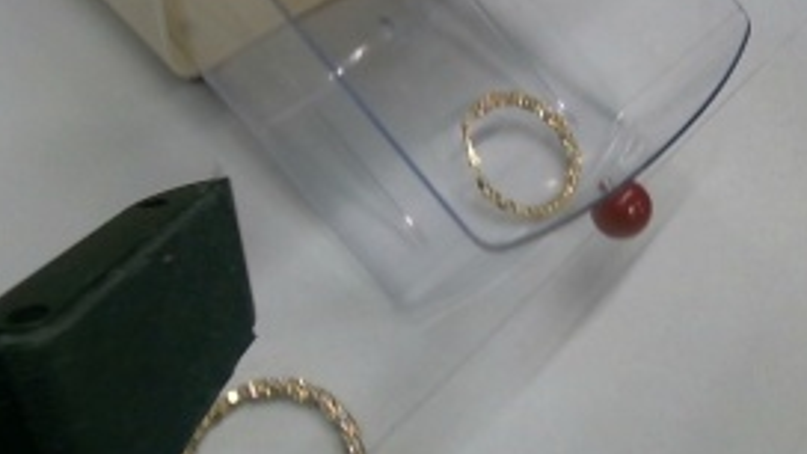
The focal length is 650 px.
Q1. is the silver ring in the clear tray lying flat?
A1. That ring is gold, not silver

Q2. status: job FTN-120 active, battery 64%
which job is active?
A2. FTN-120

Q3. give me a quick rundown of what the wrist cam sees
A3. A clear plastic drawer or tray with a round red knob sits on a pale surface, with a gold textured ring in it. Another similar ring is partly in view at the bottom edge, next to a dark green gripper finger on the left. A cream-coloured object is partly visible at the top left.

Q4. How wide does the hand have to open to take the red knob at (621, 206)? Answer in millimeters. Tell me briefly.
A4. Width-wise, the red knob at (621, 206) comes in at 16 mm.

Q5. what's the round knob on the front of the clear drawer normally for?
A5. Pulling the drawer open

